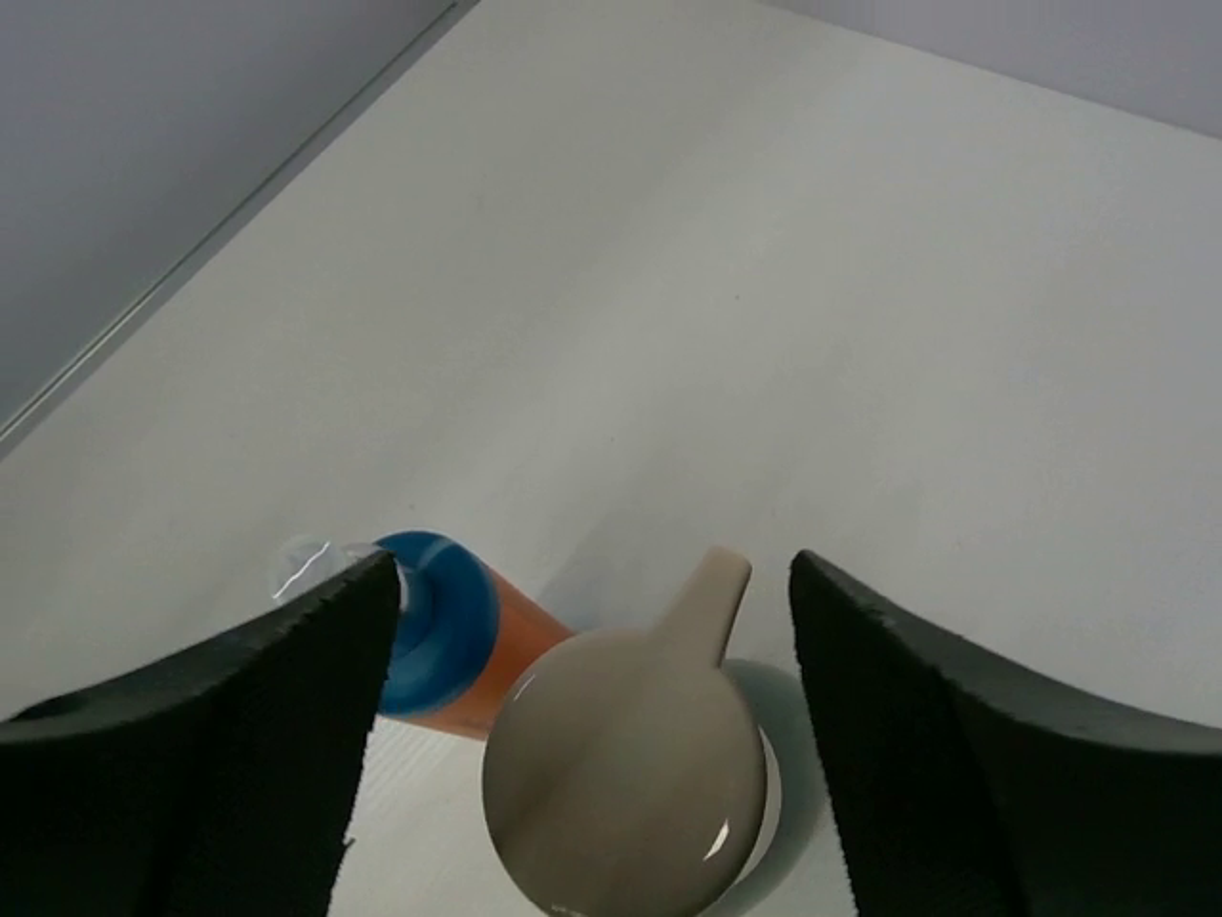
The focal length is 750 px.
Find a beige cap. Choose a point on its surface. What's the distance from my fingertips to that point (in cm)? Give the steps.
Where the fingertips would meet: at (592, 566), depth ≈ 14.9 cm
Beige cap: at (625, 784), depth ≈ 12.0 cm
Forward = object depth − fingertip depth = 12.0 − 14.9 = -2.9 cm
Right of the fingertips ≈ 0.6 cm
Down from the fingertips ≈ 3.1 cm
Total distance = √(forward² + right² + down²) = √((-2.9)² + 0.6² + 3.1²) = 4.3 cm
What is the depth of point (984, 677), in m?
0.087
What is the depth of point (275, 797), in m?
0.094
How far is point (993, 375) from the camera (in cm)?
35.0
